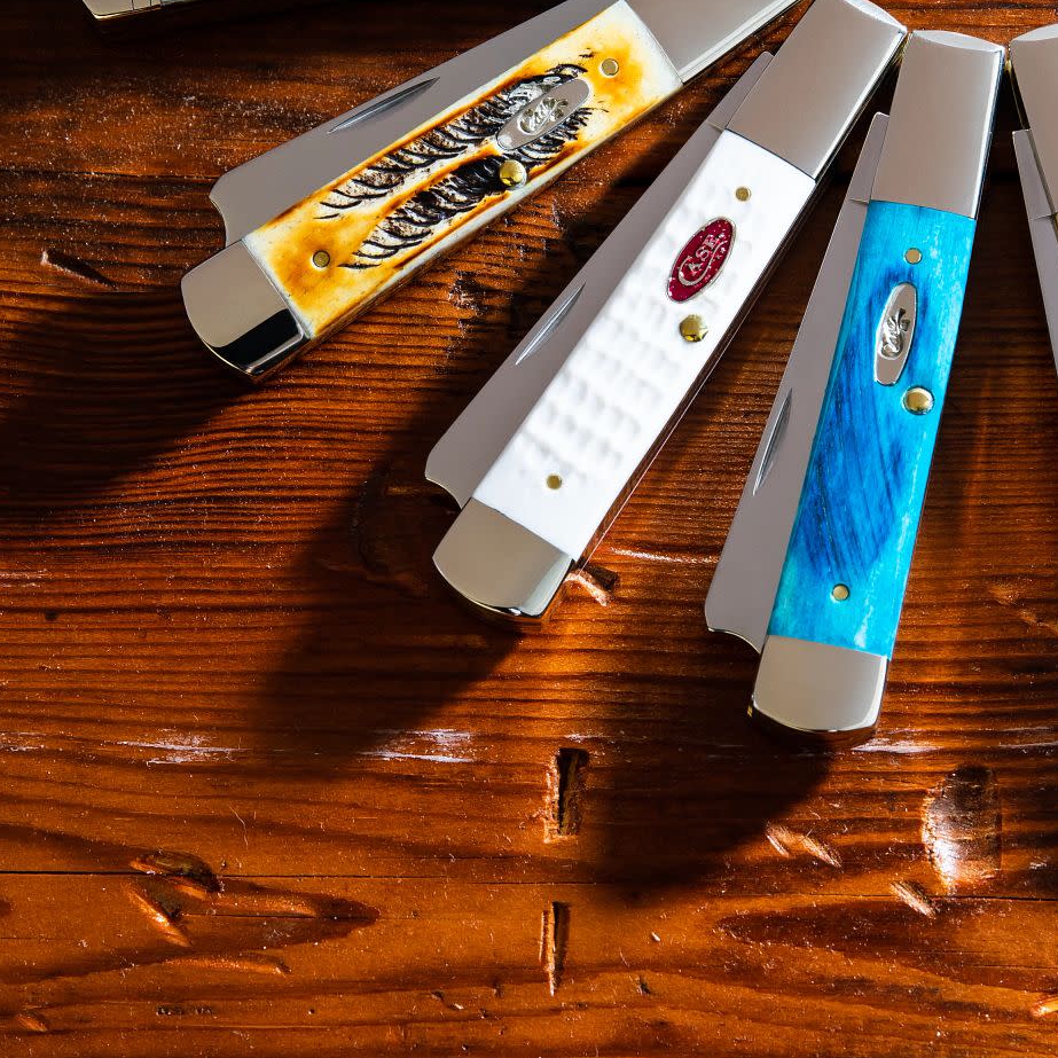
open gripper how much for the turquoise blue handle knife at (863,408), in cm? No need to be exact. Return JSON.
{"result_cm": 2}
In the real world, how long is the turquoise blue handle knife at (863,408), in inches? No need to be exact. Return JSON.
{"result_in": 4}
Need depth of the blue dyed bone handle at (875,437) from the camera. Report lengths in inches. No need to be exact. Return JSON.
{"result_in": 9}
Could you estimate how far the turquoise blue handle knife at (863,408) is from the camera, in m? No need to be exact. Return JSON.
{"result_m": 0.22}
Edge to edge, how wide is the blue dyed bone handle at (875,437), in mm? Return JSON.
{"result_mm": 16}
